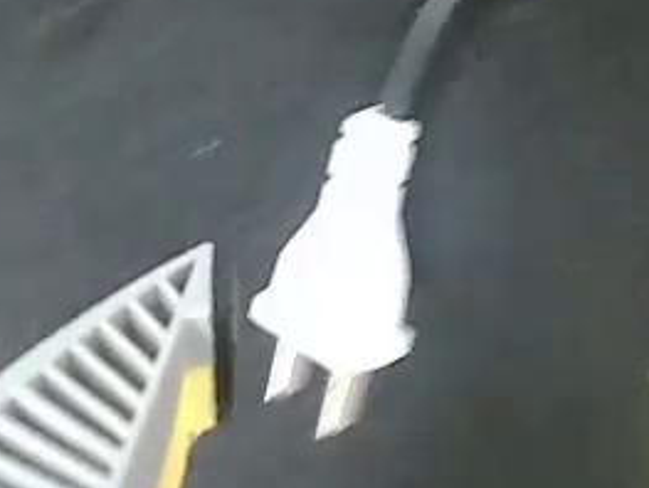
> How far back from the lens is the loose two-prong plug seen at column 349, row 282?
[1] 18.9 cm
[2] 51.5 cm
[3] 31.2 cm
1
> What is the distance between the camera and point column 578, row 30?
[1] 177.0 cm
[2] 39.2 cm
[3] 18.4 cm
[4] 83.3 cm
3
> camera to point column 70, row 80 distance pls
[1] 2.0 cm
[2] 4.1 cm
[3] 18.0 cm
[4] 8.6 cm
3
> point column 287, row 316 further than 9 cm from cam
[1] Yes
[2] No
1
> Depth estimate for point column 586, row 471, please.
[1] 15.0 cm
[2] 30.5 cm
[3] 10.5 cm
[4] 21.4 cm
4
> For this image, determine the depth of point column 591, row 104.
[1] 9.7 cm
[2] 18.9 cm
2
